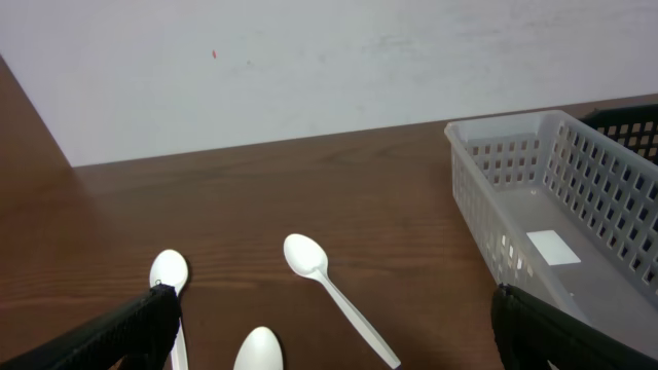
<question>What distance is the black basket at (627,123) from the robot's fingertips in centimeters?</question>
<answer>41.2 cm.</answer>
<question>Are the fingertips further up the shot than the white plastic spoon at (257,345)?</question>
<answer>Yes.</answer>
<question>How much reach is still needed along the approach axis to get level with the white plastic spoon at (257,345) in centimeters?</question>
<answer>10.8 cm.</answer>
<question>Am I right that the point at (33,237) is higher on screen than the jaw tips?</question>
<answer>Yes.</answer>
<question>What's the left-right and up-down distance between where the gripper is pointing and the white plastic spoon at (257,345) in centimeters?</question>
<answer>5.7 cm left / 15.5 cm down.</answer>
